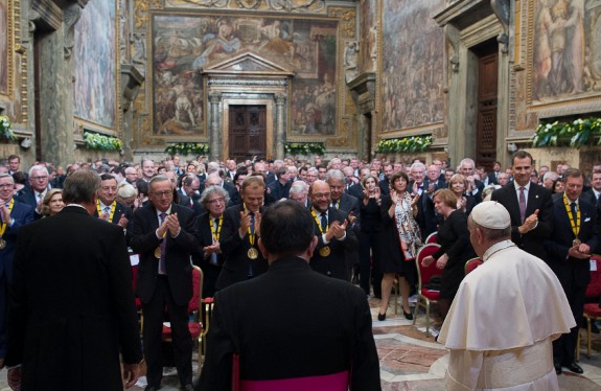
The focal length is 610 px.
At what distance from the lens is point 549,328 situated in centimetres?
297

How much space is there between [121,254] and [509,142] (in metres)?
12.6

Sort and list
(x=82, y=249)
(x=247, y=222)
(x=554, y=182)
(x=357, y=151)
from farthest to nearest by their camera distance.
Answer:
(x=357, y=151)
(x=554, y=182)
(x=247, y=222)
(x=82, y=249)

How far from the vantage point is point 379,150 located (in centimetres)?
2325

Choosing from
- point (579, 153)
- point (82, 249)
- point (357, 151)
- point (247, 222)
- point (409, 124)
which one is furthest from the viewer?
point (357, 151)

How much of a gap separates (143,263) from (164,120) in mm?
23054

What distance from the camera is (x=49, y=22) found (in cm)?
1392

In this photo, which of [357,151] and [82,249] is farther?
[357,151]

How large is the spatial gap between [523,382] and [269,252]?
1.51m

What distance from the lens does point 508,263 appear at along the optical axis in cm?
294

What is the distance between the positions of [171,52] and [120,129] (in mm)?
5574

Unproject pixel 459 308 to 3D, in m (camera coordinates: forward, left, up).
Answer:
(2.95, -0.77, -0.55)

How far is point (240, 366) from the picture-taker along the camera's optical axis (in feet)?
7.11

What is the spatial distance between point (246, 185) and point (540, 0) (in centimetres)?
1048

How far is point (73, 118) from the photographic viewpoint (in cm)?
1571

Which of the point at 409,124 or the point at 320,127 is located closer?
the point at 409,124

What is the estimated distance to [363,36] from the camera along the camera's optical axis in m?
27.6

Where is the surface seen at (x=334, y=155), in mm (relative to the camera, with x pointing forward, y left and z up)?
(28455, -1601, 1860)

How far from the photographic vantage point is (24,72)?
39.8 feet

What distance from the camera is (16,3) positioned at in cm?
1171

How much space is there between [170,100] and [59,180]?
17462 mm

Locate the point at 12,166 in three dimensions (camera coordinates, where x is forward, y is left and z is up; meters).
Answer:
(10.30, 4.83, 0.48)

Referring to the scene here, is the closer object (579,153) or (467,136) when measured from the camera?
(579,153)
